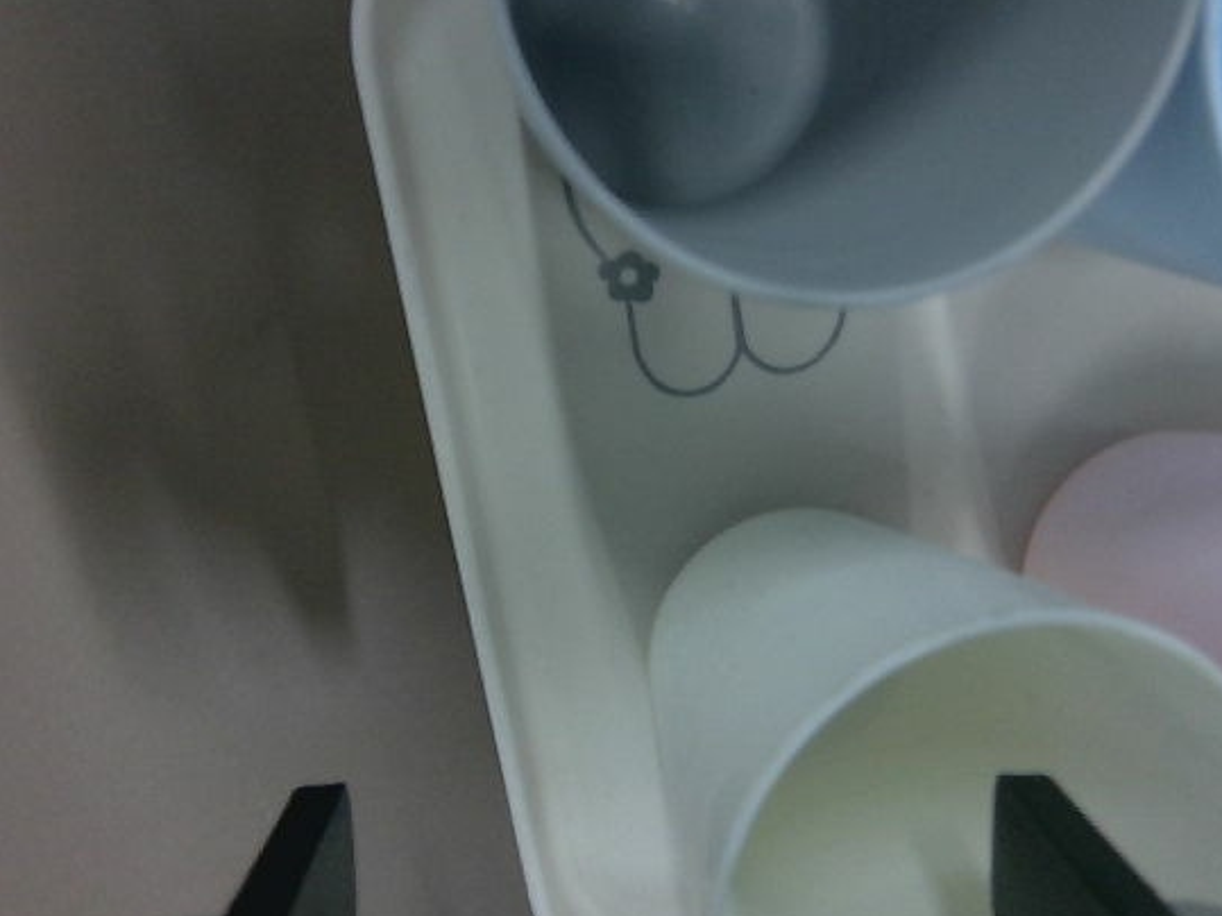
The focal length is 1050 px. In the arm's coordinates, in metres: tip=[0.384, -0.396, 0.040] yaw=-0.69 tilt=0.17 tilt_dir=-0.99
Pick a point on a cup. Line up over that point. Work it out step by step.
Cup: pixel (833, 91)
Going straight down, the gripper lands at: (666, 803)
Offset right in the picture ≈ 0.037 m
Offset up in the picture ≈ 0.108 m
Picture right, in the arm's axes = (cos(yaw), sin(yaw)) = (cos(-0.69), sin(-0.69)) = (0.771, -0.637)
Picture up, in the arm's axes = (-sin(yaw), cos(yaw)) = (0.637, 0.771)
Move = offset right × picture right + offset up × picture up = 0.037 × (0.771, -0.637) + 0.108 × (0.637, 0.771) = (0.097, 0.060) m
New position = tip + move = (0.384, -0.396) + (0.097, 0.060) = (0.481, -0.336) m
Distance to move = √(0.097² + 0.060²) = 0.114 m
Lined up before moving (within 0.02 m)? 0.114 ≥ 0.02, so no
